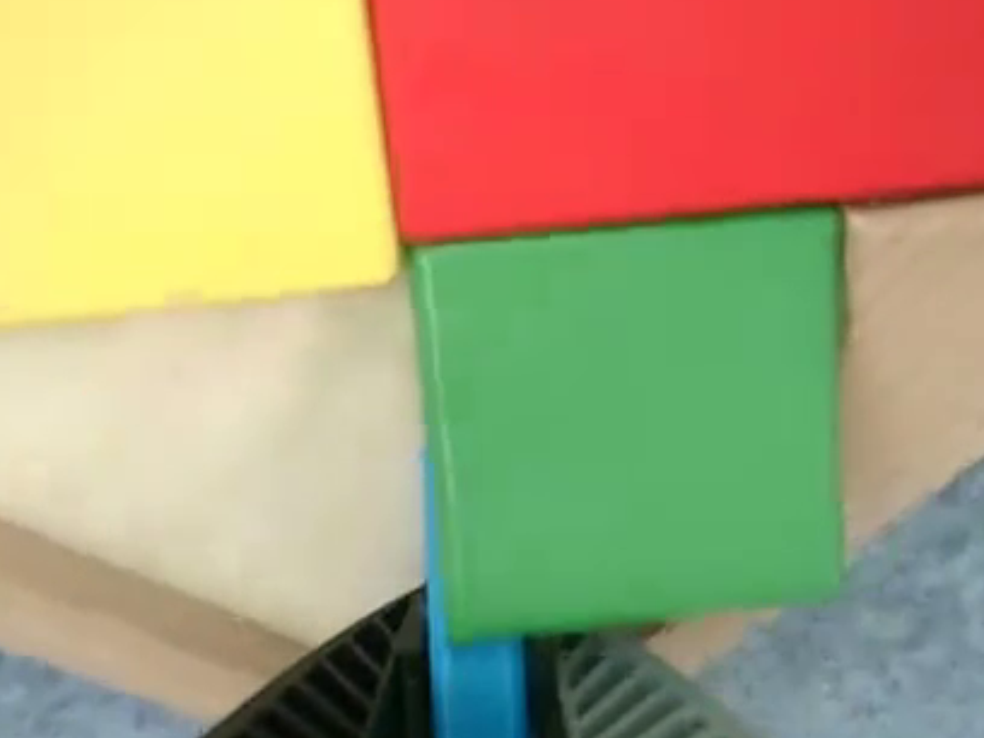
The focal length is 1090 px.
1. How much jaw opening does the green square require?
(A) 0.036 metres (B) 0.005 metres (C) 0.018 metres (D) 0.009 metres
A
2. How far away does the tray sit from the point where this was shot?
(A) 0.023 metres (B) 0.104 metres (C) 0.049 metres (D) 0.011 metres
B
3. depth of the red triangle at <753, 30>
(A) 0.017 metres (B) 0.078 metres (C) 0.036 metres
B
